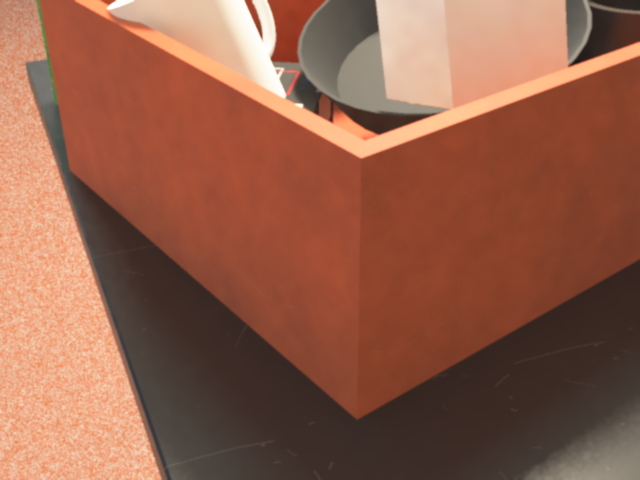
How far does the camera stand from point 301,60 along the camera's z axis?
0.724 m

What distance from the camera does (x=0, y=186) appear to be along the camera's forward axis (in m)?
2.174

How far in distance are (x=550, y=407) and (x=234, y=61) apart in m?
0.312

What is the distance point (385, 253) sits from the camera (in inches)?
18.15

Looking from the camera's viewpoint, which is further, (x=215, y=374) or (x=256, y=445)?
(x=215, y=374)

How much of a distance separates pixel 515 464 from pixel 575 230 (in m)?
0.171

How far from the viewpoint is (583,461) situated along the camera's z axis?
1.576 feet

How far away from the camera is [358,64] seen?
2.553 ft

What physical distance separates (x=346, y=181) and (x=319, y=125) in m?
0.036

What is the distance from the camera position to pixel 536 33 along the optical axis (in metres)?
0.609

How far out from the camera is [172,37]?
59.5cm

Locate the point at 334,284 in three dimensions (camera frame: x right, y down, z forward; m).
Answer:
(0.008, 0.024, 0.479)

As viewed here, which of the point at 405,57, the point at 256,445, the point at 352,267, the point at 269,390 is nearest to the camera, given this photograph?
the point at 352,267

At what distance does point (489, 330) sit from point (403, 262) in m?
0.116

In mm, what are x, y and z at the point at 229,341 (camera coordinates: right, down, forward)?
(-59, 66, 572)

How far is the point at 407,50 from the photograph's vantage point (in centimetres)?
62.2

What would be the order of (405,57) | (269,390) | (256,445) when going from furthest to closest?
(405,57), (269,390), (256,445)

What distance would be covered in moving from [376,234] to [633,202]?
24.6 cm

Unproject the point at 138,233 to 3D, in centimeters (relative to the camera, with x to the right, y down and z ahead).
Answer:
(-14.3, -0.5, 68.7)

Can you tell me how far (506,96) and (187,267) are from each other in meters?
0.272

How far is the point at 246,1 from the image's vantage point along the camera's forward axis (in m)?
0.802

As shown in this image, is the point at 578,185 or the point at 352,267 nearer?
the point at 352,267
